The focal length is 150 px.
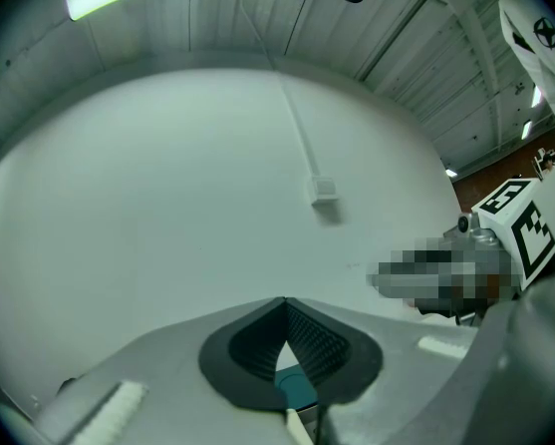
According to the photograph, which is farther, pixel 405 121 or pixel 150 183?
pixel 405 121

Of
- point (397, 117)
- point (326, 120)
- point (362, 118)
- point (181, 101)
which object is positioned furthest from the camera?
point (397, 117)

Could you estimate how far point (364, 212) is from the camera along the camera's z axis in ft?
1.745

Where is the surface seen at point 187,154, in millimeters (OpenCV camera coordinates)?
(-286, -217, 419)

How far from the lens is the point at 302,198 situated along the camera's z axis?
0.475 meters

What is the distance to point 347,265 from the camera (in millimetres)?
453

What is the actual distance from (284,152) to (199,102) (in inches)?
16.55

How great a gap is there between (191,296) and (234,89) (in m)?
0.824

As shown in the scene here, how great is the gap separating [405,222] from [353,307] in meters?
0.496

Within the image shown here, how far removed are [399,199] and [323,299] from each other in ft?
2.066

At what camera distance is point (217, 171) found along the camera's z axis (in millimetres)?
429

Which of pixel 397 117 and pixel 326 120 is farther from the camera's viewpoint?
pixel 397 117

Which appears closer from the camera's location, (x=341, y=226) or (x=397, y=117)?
(x=341, y=226)

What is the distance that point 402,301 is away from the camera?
47.3cm

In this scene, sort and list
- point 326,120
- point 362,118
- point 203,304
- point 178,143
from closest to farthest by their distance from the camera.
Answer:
point 203,304
point 178,143
point 326,120
point 362,118

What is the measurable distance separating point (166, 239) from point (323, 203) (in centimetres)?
46.9

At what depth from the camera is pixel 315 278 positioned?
41.6 cm

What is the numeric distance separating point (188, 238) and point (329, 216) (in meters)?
0.427

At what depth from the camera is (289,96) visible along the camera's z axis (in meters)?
0.617

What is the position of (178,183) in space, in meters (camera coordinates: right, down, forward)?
(-0.287, -0.115, 0.391)

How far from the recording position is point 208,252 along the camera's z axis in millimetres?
366

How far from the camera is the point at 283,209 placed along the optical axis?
44.9 centimetres

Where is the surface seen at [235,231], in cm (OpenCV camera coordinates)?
(-11.2, 2.5, 39.7)
